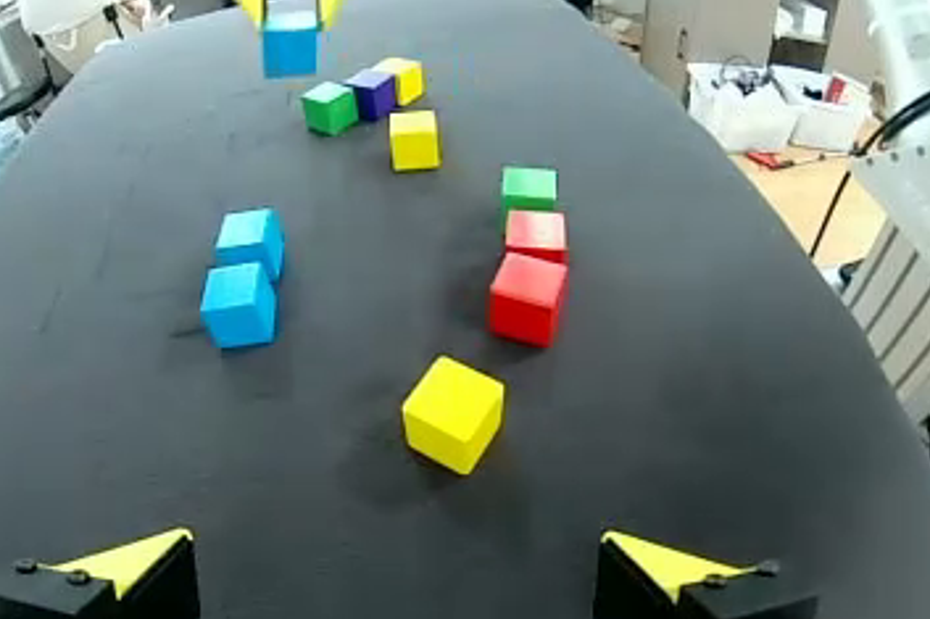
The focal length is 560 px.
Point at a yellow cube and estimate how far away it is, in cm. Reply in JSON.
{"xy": [454, 412], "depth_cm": 21.2}
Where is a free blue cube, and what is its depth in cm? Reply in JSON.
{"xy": [238, 306], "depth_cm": 26.3}
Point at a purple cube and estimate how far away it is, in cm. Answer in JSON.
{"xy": [372, 88], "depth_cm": 39.6}
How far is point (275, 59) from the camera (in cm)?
28.0
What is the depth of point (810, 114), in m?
1.53
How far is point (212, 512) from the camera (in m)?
0.23
